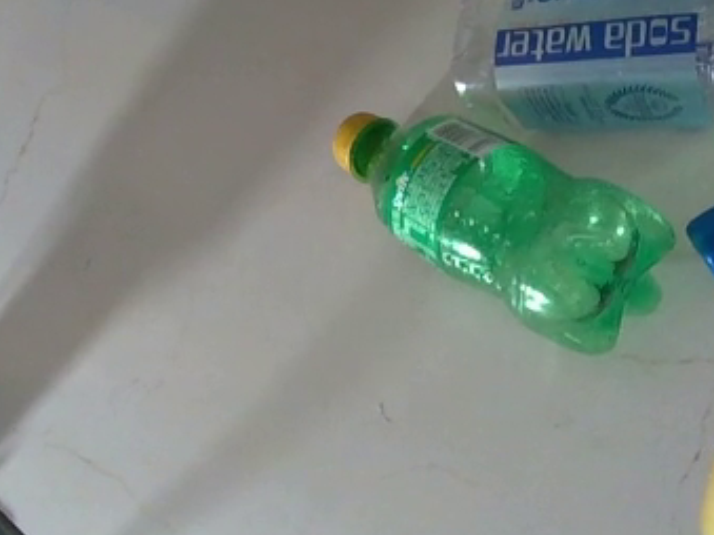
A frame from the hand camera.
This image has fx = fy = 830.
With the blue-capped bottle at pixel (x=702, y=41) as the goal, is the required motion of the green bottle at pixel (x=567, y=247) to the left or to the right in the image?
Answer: right
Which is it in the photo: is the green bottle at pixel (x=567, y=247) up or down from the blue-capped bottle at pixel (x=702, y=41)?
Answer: down
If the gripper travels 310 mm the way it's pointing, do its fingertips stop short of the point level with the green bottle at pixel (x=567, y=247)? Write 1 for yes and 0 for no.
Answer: 0
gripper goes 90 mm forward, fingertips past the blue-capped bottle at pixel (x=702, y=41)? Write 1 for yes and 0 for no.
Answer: 0
